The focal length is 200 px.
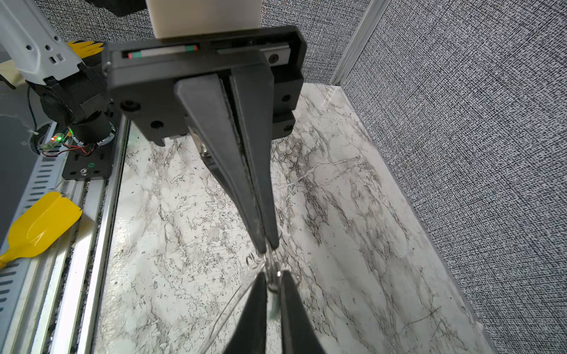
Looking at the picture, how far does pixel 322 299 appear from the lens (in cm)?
37.8

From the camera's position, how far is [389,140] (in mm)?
663

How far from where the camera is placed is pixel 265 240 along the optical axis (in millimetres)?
91

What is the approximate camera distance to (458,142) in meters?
0.492

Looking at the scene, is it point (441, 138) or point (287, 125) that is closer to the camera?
point (287, 125)

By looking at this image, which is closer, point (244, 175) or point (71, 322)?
point (244, 175)

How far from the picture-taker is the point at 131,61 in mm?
91

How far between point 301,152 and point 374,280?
0.331 metres

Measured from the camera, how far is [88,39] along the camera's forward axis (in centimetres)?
54.9

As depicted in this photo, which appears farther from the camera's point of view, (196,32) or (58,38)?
(58,38)

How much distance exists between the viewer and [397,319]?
0.395 meters

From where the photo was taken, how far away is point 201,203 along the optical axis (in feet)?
1.349

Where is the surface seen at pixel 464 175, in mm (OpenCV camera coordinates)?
(463, 12, 484)

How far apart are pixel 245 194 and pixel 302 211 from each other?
1.287 ft

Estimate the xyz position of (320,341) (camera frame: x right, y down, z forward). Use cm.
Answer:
(7.9, 27.9, 34.2)

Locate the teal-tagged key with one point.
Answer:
(273, 303)

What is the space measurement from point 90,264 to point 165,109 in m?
0.367
